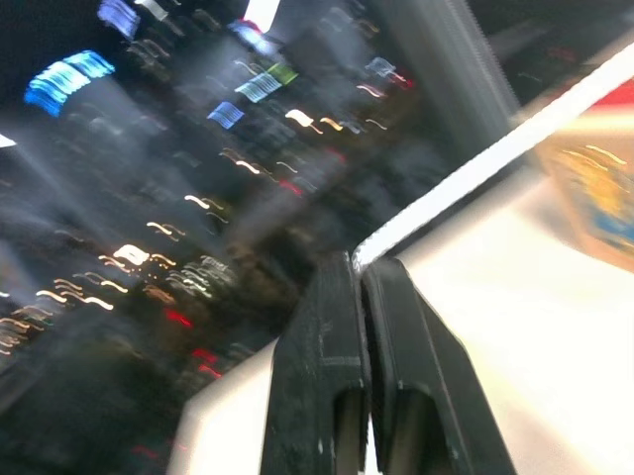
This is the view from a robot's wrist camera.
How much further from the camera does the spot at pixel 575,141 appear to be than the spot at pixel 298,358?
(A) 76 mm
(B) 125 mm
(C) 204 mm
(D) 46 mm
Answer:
C
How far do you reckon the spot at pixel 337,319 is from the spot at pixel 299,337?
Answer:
7 mm
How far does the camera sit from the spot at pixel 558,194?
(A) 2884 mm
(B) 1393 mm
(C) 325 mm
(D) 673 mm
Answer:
C
